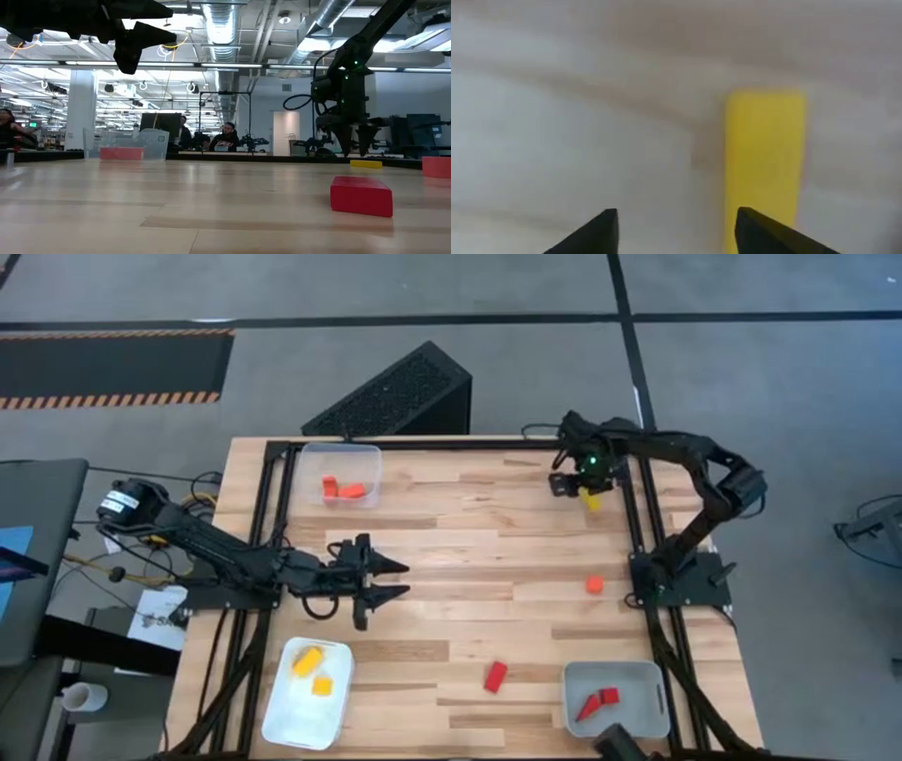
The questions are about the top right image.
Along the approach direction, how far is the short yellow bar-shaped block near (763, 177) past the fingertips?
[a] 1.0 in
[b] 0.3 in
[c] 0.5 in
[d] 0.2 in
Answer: a
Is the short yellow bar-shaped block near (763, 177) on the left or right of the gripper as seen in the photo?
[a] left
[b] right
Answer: b
